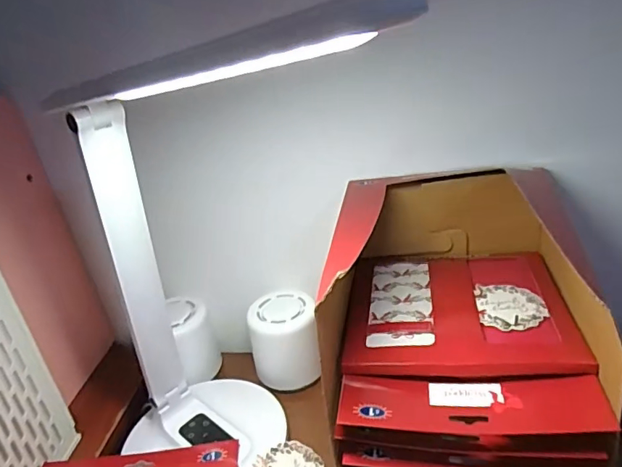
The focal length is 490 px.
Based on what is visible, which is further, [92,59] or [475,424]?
[92,59]

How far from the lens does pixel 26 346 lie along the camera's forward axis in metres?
0.468

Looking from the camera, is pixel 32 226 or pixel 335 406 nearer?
pixel 335 406

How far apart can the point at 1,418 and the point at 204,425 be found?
0.595 feet

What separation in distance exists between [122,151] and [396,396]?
11.45 inches

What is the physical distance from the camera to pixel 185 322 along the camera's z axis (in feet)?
1.899

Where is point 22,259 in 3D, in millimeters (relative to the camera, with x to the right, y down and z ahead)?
(-324, 30, 554)

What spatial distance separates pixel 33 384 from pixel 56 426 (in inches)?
2.24

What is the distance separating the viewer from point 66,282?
24.52 inches

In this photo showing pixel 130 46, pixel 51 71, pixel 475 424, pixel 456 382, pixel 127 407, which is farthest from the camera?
pixel 130 46

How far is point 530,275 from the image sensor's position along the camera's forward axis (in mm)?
476

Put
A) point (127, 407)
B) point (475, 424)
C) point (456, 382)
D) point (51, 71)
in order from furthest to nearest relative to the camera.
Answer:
1. point (51, 71)
2. point (127, 407)
3. point (456, 382)
4. point (475, 424)

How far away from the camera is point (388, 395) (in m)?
0.391

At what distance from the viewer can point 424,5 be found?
33.93 inches

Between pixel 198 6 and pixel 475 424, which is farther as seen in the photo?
pixel 198 6

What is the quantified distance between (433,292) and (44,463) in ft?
1.346

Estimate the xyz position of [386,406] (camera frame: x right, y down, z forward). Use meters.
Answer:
(0.058, 0.134, 0.381)

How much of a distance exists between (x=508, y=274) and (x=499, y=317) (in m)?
0.075

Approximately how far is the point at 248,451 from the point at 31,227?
36.3 cm

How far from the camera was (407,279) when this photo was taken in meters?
0.510

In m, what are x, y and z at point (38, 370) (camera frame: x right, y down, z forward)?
(-0.265, 0.134, 0.479)

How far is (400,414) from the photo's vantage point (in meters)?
0.373

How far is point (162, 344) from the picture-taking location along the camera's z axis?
491mm
